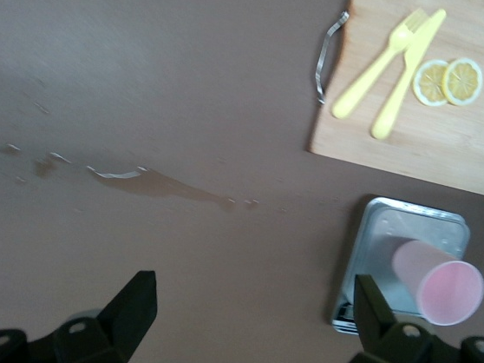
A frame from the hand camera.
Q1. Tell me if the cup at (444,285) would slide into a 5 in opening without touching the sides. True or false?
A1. true

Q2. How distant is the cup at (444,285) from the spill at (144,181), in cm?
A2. ~37.7 cm

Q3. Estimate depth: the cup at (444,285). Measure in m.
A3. ~0.374 m

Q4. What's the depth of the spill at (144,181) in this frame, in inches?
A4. ~16.7 in

